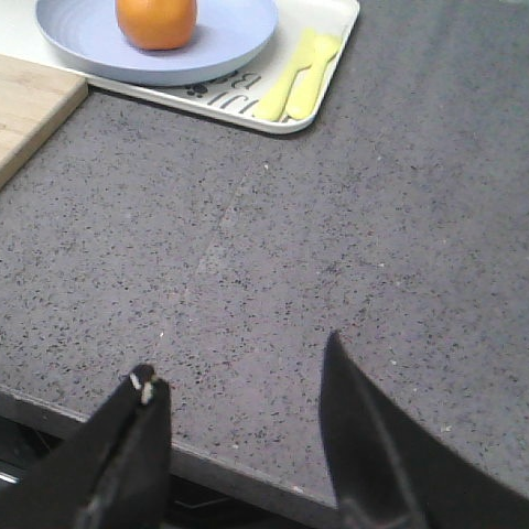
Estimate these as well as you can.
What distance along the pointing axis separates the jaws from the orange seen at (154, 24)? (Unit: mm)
426 millimetres

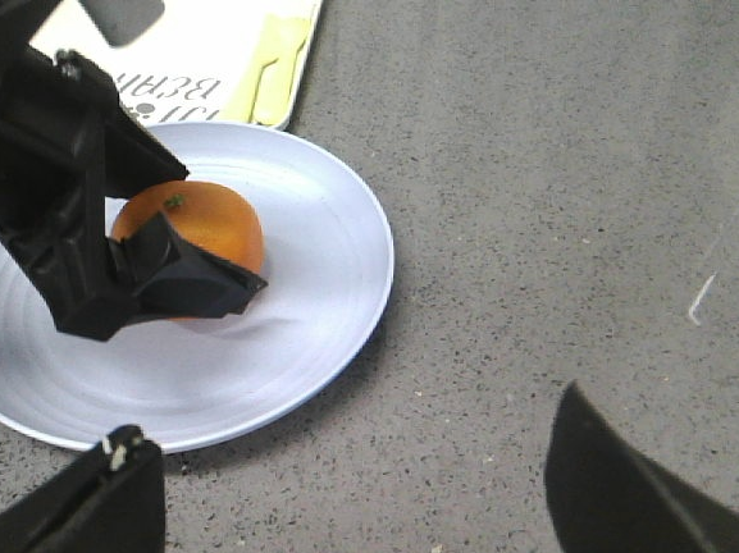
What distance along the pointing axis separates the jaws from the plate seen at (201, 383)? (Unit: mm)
175 millimetres

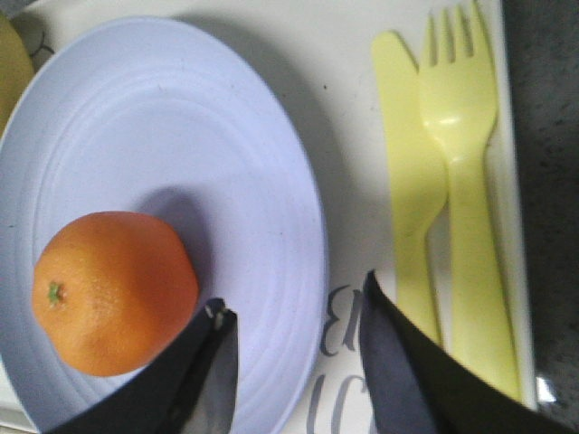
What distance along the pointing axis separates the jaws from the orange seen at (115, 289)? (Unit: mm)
58 millimetres

